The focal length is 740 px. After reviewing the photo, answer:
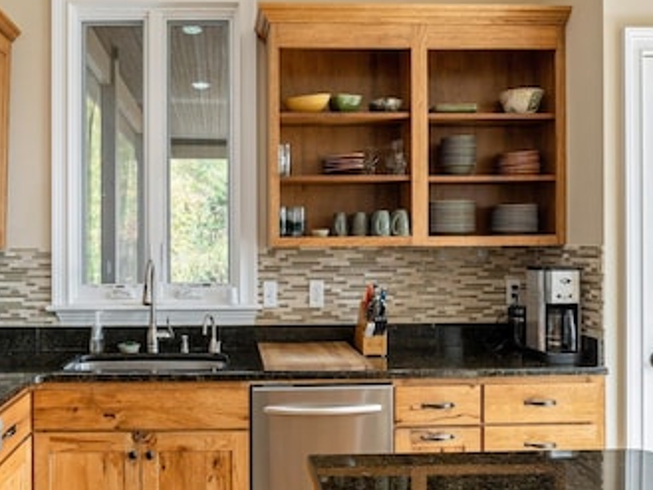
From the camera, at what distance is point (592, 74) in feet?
10.1

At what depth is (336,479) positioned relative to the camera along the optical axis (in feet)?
4.70

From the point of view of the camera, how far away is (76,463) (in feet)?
8.49

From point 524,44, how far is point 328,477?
7.77 feet

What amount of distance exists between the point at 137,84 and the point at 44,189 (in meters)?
0.64

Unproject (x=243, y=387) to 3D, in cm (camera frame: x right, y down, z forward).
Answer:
(-31, 53, 269)

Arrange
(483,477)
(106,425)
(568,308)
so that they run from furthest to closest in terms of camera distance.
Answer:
(568,308) > (106,425) > (483,477)

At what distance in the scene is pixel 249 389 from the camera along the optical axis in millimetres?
2697

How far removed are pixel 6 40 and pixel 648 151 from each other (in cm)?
265

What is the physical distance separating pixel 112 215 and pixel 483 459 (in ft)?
7.17

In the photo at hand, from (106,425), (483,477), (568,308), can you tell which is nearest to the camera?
(483,477)

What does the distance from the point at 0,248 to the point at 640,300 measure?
2613 mm

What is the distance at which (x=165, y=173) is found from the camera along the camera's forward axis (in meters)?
3.26

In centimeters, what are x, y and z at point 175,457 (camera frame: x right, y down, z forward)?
(-56, 78, 265)

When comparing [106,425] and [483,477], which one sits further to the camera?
[106,425]

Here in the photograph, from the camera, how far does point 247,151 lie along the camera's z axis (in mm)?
3309

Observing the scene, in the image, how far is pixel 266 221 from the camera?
3.28 m

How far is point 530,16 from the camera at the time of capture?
3.24 metres

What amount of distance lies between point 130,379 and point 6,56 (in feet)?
5.13

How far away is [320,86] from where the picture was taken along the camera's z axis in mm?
3406

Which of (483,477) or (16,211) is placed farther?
(16,211)

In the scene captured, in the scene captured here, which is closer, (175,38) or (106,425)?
(106,425)

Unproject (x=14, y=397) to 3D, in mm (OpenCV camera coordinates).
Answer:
(-1020, 501, 2290)
